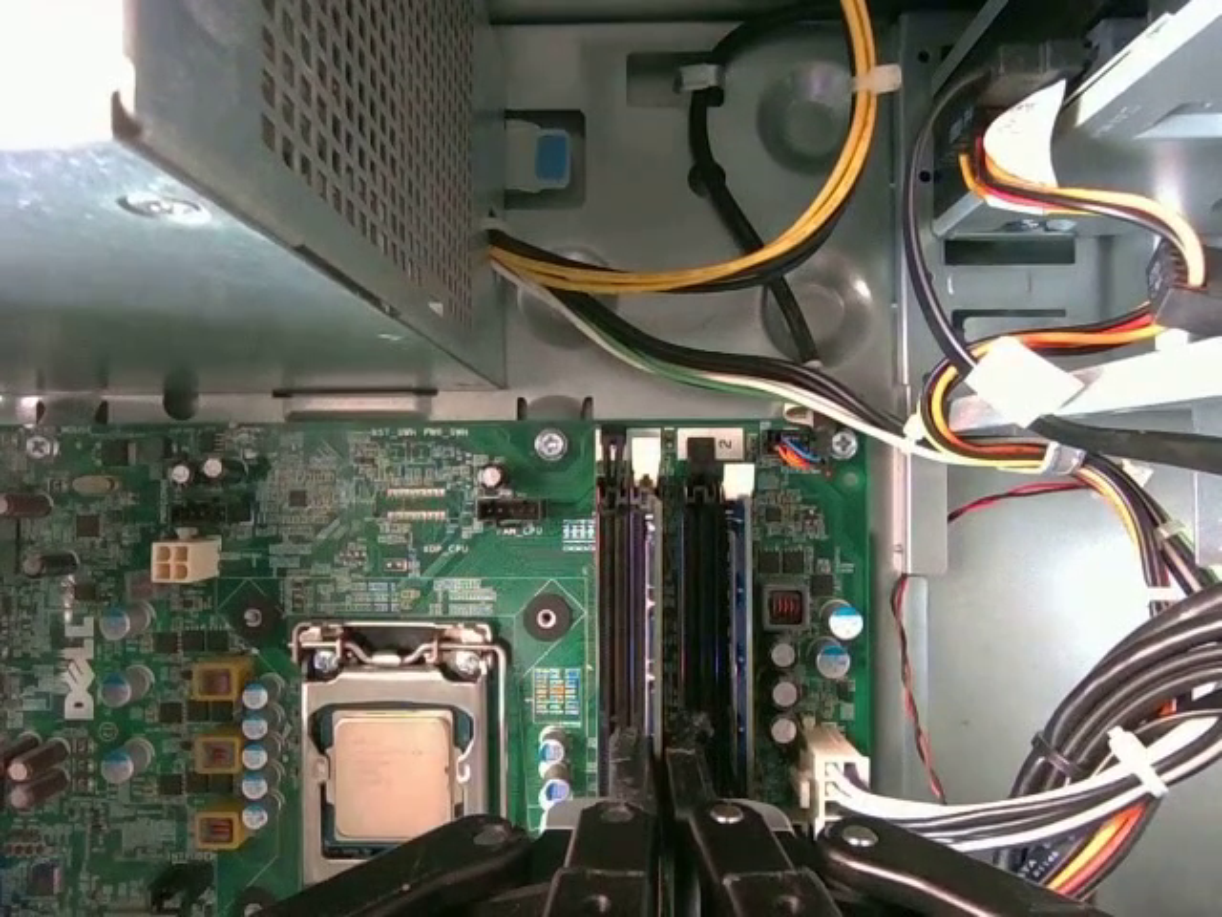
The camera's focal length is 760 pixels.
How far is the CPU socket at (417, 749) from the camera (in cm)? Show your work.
Actual size: about 4.9 cm
Edge pixels: (304, 754), (505, 746)
Size in pixels = sqrt((505 - 304)^2 + (754 - 746)^2) = 201 px
Distance from the camera = focal length * actual size / size in pixels = 760 * 4.9 / 201 = 18.5 cm
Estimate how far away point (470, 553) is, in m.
0.190
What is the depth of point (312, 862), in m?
0.185
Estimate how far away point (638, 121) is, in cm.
20.1
